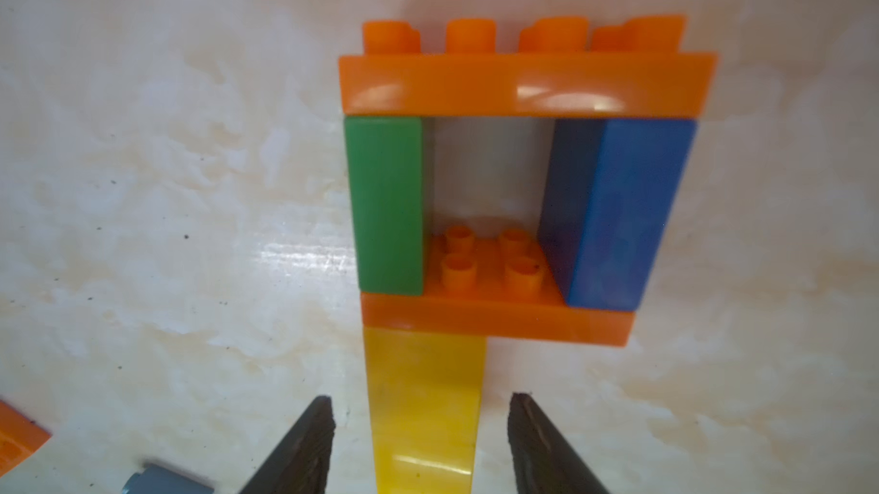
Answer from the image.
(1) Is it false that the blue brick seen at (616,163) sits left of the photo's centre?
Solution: Yes.
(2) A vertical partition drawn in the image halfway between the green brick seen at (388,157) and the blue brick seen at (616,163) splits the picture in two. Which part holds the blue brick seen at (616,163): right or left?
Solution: Right.
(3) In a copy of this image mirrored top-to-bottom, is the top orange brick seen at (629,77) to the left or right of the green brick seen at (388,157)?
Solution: Right.
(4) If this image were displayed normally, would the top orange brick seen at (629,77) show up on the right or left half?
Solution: Right.
